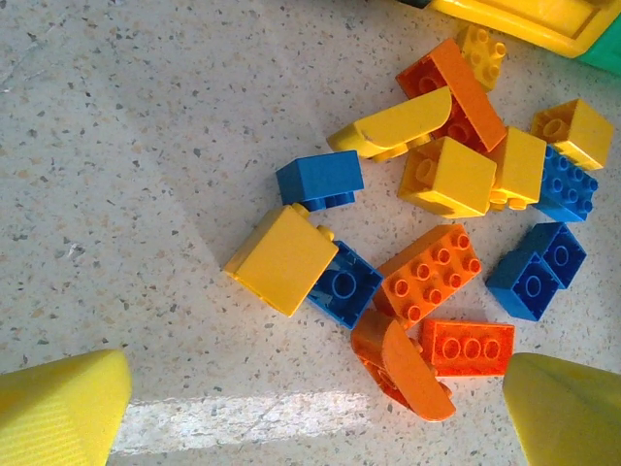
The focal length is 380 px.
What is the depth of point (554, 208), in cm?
25.5
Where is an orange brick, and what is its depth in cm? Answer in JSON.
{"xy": [439, 262], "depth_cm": 20.5}
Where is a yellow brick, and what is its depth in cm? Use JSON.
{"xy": [278, 262], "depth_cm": 16.2}
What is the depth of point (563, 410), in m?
0.073
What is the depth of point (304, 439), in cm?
19.7
